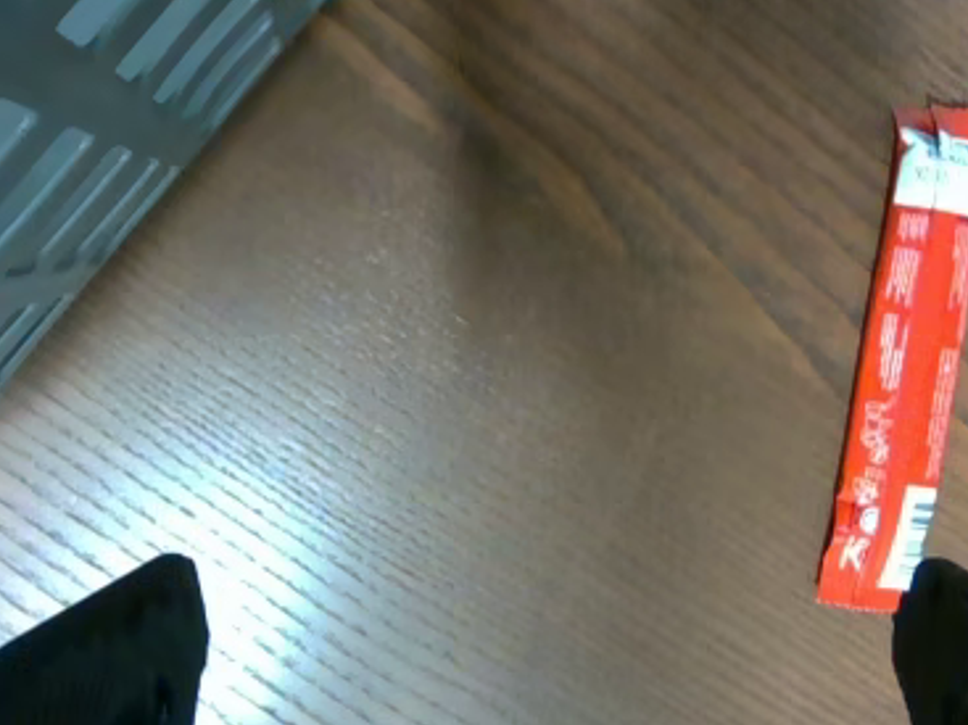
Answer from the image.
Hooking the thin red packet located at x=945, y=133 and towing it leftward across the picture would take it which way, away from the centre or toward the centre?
Toward the centre

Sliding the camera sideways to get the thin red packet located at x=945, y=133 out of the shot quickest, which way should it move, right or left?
Left

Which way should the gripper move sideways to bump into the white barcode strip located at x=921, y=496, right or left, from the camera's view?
Right

